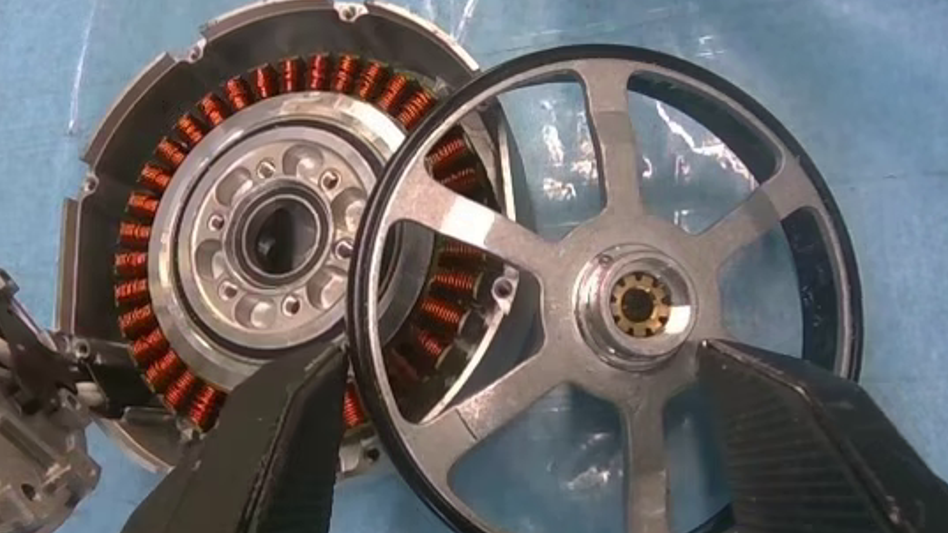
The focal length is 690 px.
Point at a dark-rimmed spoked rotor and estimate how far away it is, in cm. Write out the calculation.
Pixel: (631, 290)
Edges: (448, 520), (743, 93)
Size in pixels = sqrt((743 - 448)^2 + (520 - 93)^2) = 519 px
Actual size: about 8.2 cm
Distance = focal length * actual size / size in pixels = 690 * 8.2 / 519 = 10.9 cm
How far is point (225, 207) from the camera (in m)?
0.14
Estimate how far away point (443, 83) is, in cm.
13.4
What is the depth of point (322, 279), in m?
0.13
